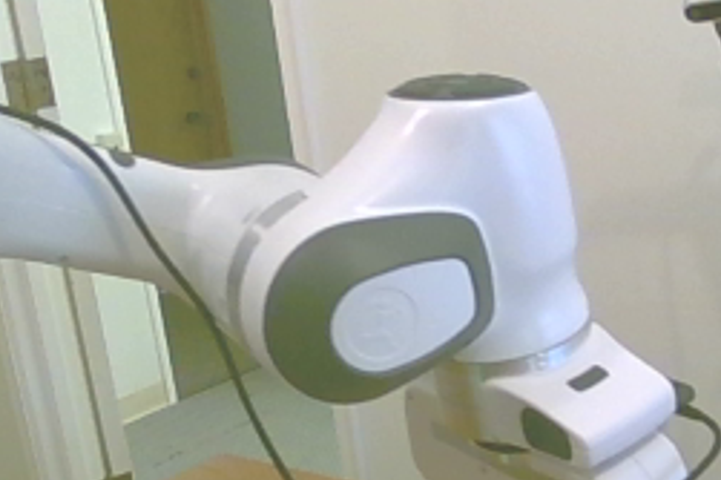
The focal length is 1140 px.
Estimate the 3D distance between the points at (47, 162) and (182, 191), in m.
0.072
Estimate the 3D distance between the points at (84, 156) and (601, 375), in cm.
27.0
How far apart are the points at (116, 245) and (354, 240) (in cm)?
14.0
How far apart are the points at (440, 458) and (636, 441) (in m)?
0.163
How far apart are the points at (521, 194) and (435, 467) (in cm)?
21.9
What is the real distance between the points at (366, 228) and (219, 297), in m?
0.094
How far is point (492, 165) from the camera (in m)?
0.514
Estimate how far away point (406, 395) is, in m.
0.676
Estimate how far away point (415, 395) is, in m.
0.665
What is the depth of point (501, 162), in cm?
51.5
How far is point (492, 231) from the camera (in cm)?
52.3
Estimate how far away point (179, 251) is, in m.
0.578
